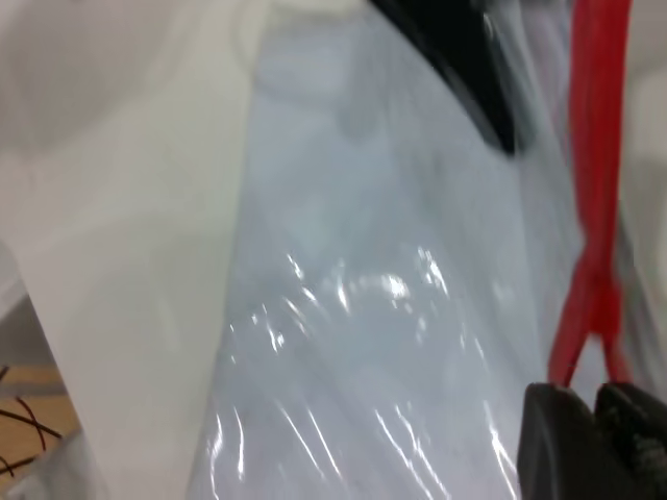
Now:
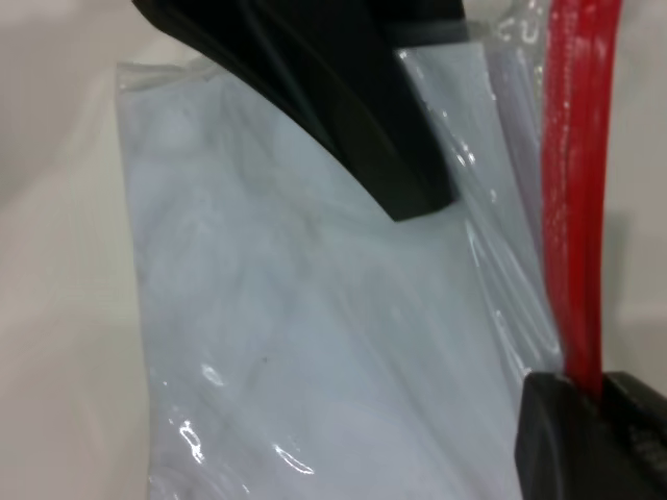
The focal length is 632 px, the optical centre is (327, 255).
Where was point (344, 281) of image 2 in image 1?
[440, 220]
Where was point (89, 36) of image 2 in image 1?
out of view
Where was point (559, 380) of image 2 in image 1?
on the gripper
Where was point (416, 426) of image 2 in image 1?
[506, 370]
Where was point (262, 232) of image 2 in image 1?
[356, 166]
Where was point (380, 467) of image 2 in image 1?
[466, 407]
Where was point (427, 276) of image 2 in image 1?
[531, 218]
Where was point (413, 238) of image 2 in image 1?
[518, 177]
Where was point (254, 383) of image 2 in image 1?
[340, 316]
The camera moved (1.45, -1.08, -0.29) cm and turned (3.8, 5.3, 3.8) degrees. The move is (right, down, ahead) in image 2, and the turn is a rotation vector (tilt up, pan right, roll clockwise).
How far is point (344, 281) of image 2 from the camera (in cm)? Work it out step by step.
Same point in image 1: (440, 220)
Lens distortion: small
Corrected for the turn = (440, 220) rotated by (-3.8, -5.3, -3.8) degrees = (379, 257)
Shift in x = 379 - 344 = 35 px
Pixels from centre = 379 - 327 = 52 px
Depth = (focal length × move right - pixels from centre × move ahead) / shift = (632 × 1.45 - 52 × (-0.29)) / 35 = (916.4 - (-15.08)) / 35 = 931.48 / 35 = 26.6 cm
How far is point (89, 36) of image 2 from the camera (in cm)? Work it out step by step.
Same point in image 1: out of view, so can't triangulate
Estimated depth ≈ 35.5 cm
